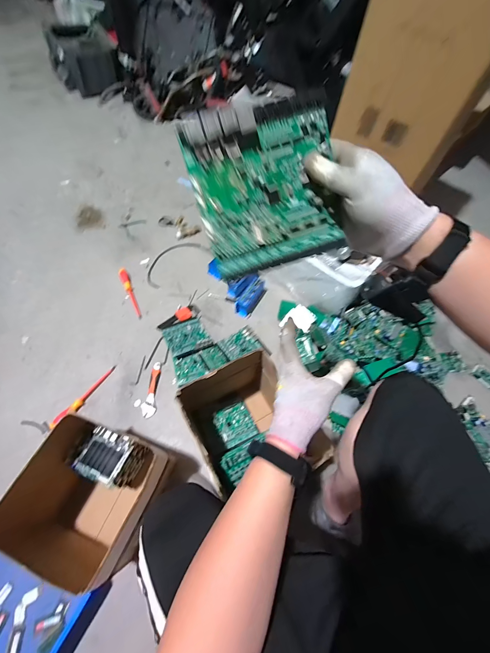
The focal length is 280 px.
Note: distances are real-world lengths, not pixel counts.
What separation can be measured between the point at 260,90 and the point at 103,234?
3.816 feet

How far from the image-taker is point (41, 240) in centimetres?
132.3

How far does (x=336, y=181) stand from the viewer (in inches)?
10.94

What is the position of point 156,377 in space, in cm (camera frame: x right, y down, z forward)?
(-31.1, 18.1, 97.3)

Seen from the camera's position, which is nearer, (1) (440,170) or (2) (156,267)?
(2) (156,267)

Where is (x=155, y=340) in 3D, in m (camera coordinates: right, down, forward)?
(-0.340, 0.054, 1.050)

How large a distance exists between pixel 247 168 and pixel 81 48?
2201 mm

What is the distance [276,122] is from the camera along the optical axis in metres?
0.279

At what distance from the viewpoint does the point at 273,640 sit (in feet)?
1.013

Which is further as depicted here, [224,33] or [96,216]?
[224,33]

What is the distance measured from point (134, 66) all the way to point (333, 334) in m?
2.119

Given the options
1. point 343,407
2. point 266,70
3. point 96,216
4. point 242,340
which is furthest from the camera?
point 266,70

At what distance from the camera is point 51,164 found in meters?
1.532

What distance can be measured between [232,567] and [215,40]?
237.3 centimetres

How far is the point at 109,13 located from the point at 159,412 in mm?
2616

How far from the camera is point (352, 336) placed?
1.035 metres

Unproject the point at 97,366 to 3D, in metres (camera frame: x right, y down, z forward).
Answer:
(-0.530, 0.143, 0.993)

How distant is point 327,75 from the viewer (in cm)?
153.5

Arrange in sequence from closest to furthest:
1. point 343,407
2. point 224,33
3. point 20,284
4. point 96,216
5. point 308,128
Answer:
point 308,128, point 343,407, point 20,284, point 96,216, point 224,33

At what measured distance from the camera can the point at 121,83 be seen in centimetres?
185.3

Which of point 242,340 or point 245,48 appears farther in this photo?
point 245,48

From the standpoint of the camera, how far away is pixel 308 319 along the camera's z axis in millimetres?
1099

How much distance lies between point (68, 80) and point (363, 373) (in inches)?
97.38
